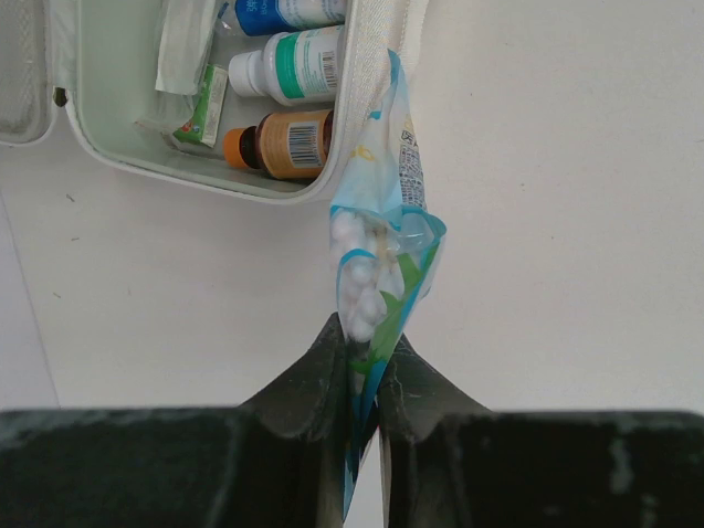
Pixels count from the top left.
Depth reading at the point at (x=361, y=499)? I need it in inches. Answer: about 15.7 inches
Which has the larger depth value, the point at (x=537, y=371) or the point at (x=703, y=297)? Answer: the point at (x=537, y=371)
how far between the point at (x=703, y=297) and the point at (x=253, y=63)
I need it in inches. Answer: about 12.1 inches
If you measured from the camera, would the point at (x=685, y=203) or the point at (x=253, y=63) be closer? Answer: the point at (x=685, y=203)
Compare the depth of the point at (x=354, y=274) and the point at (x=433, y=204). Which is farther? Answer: the point at (x=433, y=204)
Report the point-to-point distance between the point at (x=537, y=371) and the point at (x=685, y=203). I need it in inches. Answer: about 5.3 inches
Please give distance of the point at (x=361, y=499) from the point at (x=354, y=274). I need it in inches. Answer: about 13.4 inches
